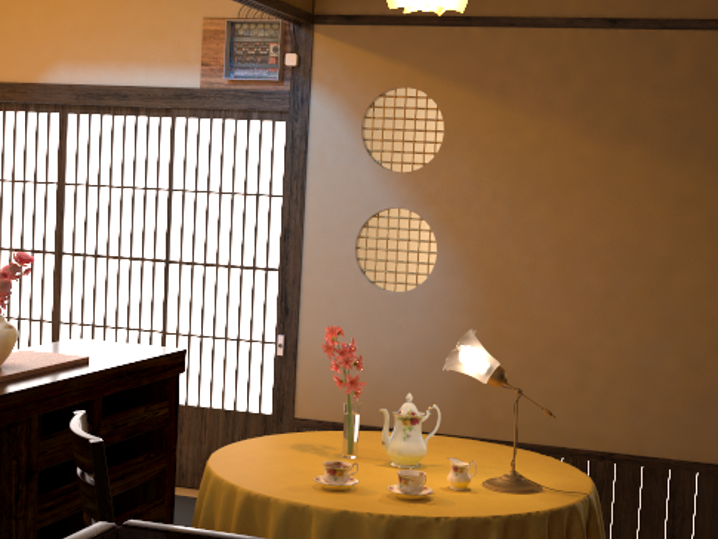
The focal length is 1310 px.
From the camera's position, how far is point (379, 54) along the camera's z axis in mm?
6521

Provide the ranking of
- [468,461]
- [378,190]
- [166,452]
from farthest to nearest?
[378,190] > [166,452] > [468,461]

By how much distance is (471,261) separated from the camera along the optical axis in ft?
21.1

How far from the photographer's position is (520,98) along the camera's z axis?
633 centimetres

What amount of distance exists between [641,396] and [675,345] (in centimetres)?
29

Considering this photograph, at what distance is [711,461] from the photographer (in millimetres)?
6143

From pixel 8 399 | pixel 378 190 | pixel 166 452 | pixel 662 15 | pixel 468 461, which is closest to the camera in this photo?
pixel 8 399

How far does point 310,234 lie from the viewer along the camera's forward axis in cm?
667

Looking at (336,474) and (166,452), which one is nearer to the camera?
(336,474)

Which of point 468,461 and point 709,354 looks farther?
point 709,354

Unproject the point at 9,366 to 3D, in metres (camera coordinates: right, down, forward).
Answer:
(-1.15, 0.32, 4.32)

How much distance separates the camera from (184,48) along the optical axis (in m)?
6.83

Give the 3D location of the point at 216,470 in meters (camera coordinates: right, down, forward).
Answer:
(-0.47, 0.66, 4.29)

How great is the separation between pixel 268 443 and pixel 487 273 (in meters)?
2.00

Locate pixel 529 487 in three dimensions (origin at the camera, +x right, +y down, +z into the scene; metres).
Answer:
(0.55, 0.70, 4.22)

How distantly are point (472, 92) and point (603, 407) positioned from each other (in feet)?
5.39

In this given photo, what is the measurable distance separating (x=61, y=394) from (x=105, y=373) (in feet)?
0.99

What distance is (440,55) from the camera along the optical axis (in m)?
6.43

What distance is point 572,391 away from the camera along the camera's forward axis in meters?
6.32

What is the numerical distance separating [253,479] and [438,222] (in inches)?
101

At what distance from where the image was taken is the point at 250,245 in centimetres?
866

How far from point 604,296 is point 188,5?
260 centimetres
